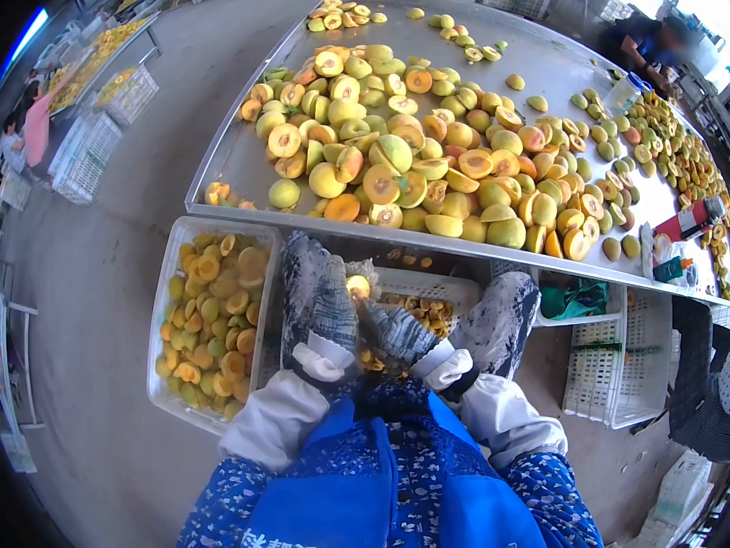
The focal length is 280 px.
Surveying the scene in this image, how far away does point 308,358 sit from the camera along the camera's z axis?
325 mm

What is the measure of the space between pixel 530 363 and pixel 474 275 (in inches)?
15.70

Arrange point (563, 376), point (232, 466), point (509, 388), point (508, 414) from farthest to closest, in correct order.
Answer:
point (563, 376)
point (509, 388)
point (508, 414)
point (232, 466)

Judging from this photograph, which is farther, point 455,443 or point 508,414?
point 508,414

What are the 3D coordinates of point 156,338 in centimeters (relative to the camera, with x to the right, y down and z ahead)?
(-61.1, 19.1, 63.7)

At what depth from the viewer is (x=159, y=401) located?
595 mm

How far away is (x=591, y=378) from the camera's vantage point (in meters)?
0.64

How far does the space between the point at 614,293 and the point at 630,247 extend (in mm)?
218

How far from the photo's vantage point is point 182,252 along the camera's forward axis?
72.5 centimetres

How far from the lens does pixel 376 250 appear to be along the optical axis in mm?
898

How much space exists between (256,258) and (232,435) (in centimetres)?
47.3

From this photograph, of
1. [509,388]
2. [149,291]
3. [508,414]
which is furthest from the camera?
[149,291]

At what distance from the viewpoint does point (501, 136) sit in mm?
474

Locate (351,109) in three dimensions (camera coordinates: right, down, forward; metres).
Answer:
(-0.032, -0.326, 0.491)

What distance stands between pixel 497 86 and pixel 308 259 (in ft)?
2.28

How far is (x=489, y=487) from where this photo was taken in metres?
0.16

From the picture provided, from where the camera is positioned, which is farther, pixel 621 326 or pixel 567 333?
pixel 567 333

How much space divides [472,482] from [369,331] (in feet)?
0.77

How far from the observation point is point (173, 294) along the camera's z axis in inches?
27.93

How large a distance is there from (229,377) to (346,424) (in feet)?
1.44

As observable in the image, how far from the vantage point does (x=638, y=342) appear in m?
0.68

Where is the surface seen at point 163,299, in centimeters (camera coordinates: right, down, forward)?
(-58.9, 8.0, 65.9)

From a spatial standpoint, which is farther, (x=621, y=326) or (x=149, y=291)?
(x=149, y=291)
